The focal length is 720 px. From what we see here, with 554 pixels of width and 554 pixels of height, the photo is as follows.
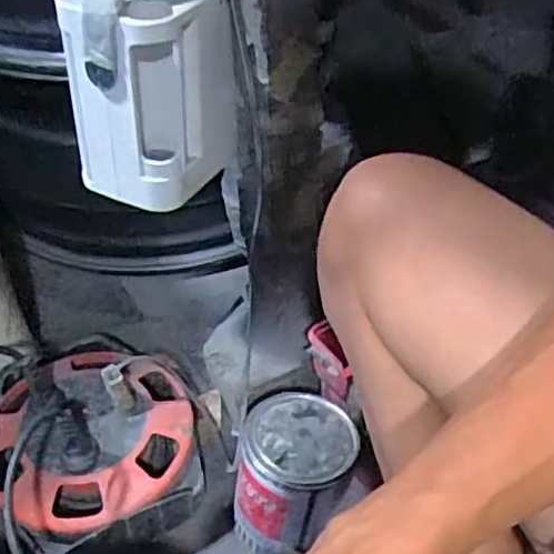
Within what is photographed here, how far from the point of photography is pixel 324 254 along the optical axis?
488 millimetres

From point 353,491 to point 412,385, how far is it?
0.294 metres

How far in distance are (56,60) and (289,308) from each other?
0.325 m

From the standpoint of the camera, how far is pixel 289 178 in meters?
0.624

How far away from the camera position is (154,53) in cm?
49.8

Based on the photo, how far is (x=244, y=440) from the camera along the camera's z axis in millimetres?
639

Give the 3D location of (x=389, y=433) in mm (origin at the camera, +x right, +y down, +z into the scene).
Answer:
(72, 101, 464)

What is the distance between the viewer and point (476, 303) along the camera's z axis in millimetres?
412

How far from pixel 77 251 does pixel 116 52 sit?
472 mm

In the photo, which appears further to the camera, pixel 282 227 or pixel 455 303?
pixel 282 227

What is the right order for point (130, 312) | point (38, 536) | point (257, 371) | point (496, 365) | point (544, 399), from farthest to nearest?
point (130, 312), point (257, 371), point (38, 536), point (496, 365), point (544, 399)

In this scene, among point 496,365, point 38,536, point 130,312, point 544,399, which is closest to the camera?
point 544,399

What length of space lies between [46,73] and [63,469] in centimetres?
38.0

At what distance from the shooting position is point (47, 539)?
0.613 m

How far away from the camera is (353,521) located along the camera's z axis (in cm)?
34.1

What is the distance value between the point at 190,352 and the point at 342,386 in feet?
0.861

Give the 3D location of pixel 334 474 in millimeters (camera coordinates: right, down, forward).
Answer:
(49, 167, 603)

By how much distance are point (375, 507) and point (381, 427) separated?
0.128 metres

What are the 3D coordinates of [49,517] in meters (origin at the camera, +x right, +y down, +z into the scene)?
(-0.197, 0.208, 0.608)

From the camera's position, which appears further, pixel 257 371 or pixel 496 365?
pixel 257 371

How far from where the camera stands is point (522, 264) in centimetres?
41.0

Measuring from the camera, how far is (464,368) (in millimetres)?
424

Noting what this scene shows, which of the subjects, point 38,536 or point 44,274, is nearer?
point 38,536
